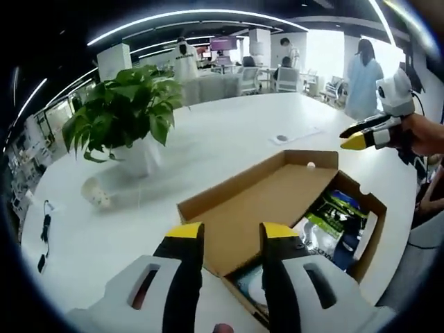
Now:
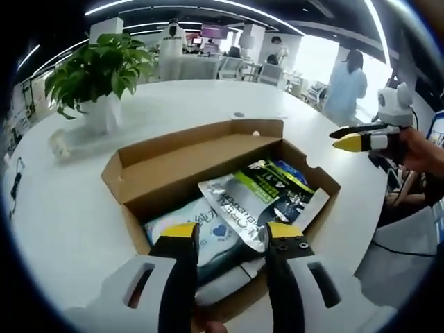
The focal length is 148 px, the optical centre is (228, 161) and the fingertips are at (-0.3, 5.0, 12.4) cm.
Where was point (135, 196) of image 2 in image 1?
[234, 267]
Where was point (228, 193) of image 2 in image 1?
[307, 238]
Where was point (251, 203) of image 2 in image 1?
[326, 243]
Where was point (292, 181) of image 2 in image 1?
[350, 210]
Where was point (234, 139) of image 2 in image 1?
[291, 173]
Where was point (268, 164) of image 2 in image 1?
[330, 198]
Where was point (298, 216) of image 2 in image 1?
[358, 243]
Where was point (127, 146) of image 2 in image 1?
[187, 199]
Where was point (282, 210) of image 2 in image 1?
[348, 242]
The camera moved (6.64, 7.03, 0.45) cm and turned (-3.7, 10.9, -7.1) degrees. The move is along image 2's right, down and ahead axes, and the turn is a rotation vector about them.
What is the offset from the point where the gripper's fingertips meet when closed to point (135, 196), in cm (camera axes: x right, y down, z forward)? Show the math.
In image 1: (234, 267)
Lens distortion: too large to triangulate
Estimated depth ≈ 13.7 cm
Right of the camera ≈ -10.3 cm
Down from the camera ≈ 3.9 cm
Offset = (right, down, depth) - fingertips = (-10.3, 3.9, 13.7) - (-0.3, 5.0, 12.4) = (-10.0, -1.1, 1.3) cm
Between the fingers? no
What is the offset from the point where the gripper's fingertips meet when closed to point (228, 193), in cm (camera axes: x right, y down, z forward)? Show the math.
In image 1: (307, 238)
Lens distortion: too large to triangulate
Estimated depth ≈ 18.9 cm
Right of the camera = (x - centre x) * depth / focal length = (228 - 228) * 18.9 / 148 = 0.0 cm
Down from the camera = (y - centre y) * depth / focal length = (193 - 161) * 18.9 / 148 = 4.1 cm
Offset = (right, down, depth) - fingertips = (0.0, 4.1, 18.9) - (-0.3, 5.0, 12.4) = (0.3, -0.9, 6.5) cm
Between the fingers? no
